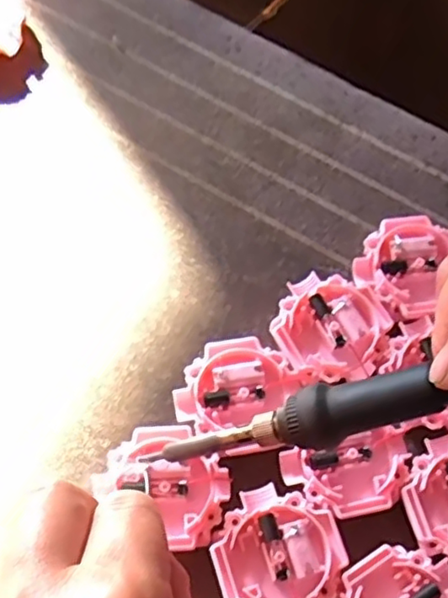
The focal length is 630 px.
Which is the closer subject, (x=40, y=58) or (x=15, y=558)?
(x=15, y=558)

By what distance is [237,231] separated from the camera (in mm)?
331

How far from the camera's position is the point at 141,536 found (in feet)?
0.561

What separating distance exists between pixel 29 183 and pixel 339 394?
0.698ft

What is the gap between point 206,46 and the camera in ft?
1.281

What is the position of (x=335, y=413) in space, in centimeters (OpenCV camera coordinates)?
(3.7, 3.9, 20.2)

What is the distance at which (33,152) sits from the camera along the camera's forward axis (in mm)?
355

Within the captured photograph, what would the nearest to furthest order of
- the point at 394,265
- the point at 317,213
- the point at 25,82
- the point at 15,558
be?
1. the point at 15,558
2. the point at 394,265
3. the point at 317,213
4. the point at 25,82

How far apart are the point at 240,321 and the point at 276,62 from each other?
0.162m

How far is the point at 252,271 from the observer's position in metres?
0.320

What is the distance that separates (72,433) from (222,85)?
0.211m

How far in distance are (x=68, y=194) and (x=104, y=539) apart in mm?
213

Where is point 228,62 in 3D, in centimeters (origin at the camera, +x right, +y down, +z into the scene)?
(0.4, -12.5, 38.7)

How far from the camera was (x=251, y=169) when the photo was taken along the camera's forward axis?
0.351m

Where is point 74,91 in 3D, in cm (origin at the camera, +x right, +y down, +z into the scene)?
(-7.8, -10.4, 37.2)

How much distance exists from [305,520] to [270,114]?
0.224 metres

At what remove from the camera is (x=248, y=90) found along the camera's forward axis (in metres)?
0.378

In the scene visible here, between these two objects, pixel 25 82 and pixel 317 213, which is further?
pixel 25 82

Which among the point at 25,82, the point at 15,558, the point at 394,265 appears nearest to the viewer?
the point at 15,558

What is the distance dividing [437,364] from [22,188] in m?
0.241

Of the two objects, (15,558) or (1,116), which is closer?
(15,558)

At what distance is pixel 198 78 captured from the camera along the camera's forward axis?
38.0 centimetres

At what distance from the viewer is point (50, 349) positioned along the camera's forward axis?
29.6 cm
